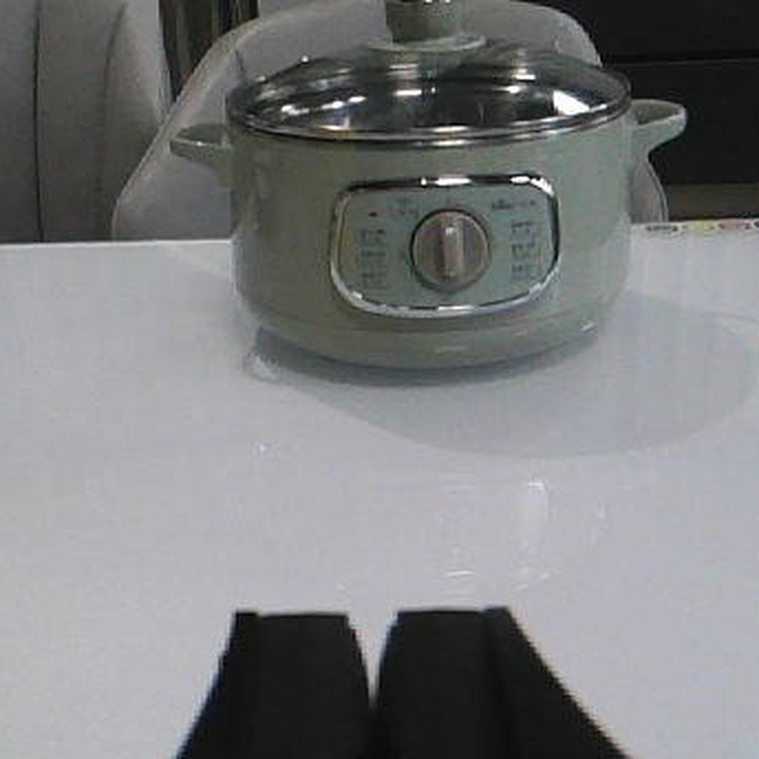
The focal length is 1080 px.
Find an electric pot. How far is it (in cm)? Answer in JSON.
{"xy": [429, 179], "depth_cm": 55.4}
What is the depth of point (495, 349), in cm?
59.7
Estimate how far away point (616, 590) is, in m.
0.427
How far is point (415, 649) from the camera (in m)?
0.110
